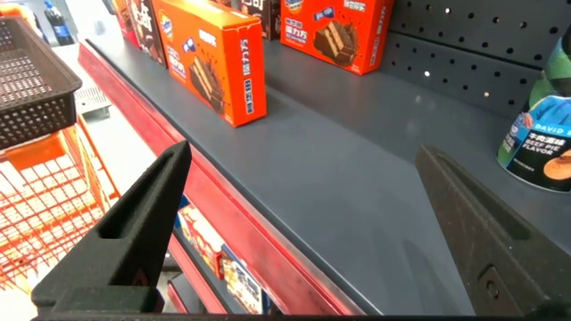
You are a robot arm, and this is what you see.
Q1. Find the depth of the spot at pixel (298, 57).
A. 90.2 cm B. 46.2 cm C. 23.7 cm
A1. B. 46.2 cm

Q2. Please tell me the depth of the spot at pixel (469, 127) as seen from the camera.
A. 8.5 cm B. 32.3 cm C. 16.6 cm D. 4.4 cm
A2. B. 32.3 cm

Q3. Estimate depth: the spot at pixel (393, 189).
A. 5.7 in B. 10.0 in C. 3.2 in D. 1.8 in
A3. B. 10.0 in

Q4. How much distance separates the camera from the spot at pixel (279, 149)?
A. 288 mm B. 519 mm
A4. A. 288 mm

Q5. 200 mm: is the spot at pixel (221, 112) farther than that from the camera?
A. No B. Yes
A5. B. Yes

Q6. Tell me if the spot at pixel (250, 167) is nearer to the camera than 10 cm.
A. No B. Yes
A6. A. No

